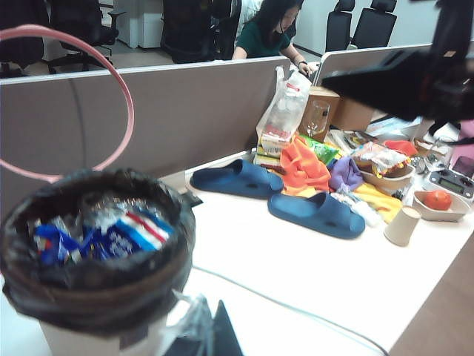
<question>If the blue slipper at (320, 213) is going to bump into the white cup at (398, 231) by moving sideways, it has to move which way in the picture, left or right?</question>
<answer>right</answer>
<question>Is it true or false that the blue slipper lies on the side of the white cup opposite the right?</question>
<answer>true</answer>
